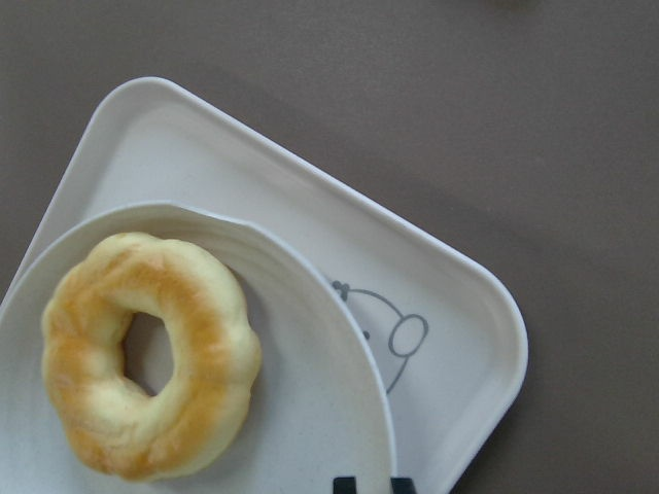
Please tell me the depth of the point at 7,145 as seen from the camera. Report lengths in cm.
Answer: 26.9 centimeters
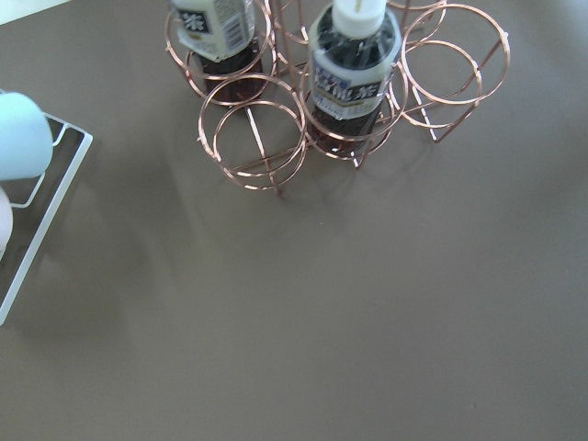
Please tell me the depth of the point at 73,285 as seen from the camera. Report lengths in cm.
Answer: 43.5 centimeters
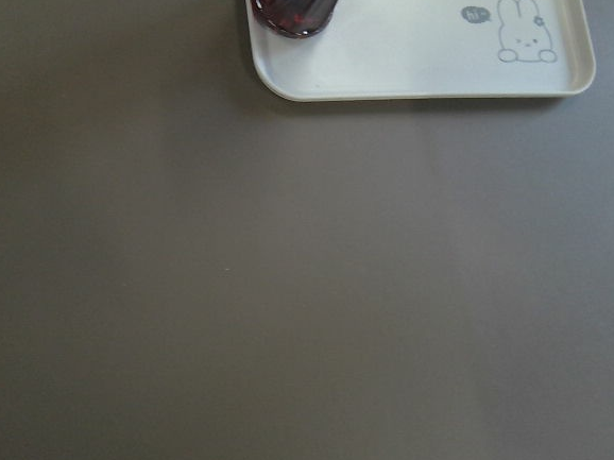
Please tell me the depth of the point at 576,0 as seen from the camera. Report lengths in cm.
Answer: 45.8 centimeters
